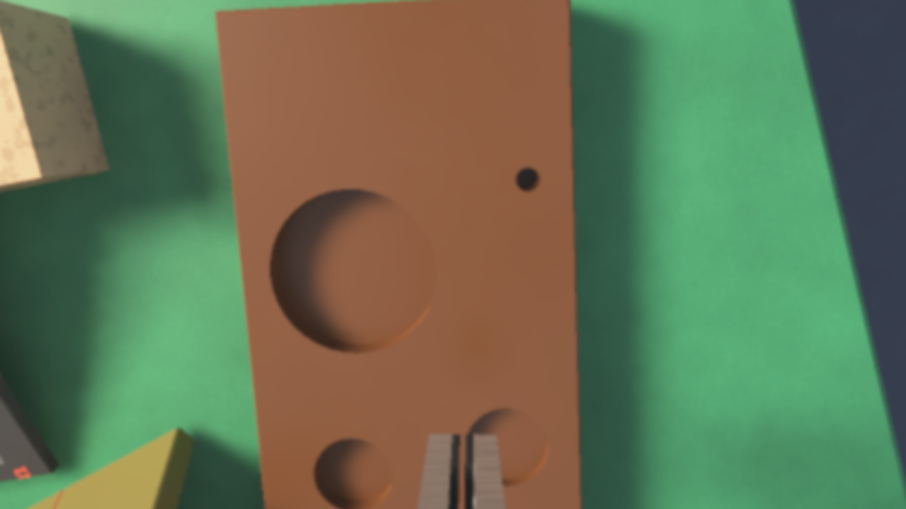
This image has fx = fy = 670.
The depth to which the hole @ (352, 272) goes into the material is 0.7 cm.
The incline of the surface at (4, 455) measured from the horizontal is 19 degrees.
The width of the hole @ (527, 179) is 0.6 cm.
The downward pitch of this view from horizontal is 79 degrees.
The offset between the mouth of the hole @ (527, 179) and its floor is 1.0 cm.
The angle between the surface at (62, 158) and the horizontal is 90 degrees.
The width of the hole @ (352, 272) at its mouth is 4.0 cm.
